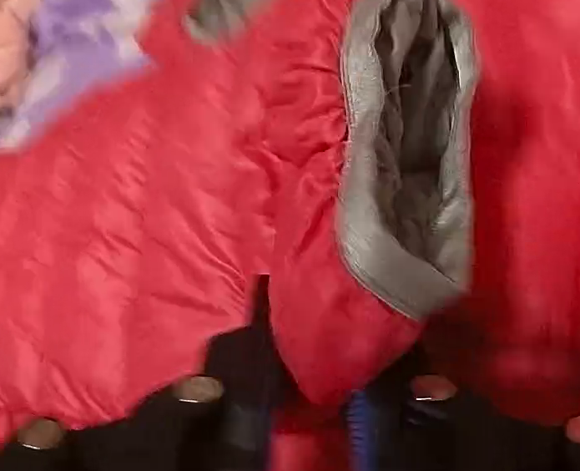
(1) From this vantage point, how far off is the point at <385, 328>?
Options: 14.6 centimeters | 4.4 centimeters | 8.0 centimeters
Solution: 8.0 centimeters
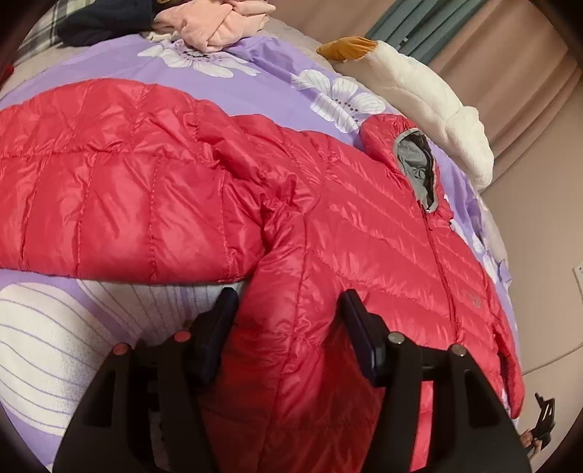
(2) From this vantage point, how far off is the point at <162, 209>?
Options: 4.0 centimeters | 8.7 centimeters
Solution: 8.7 centimeters
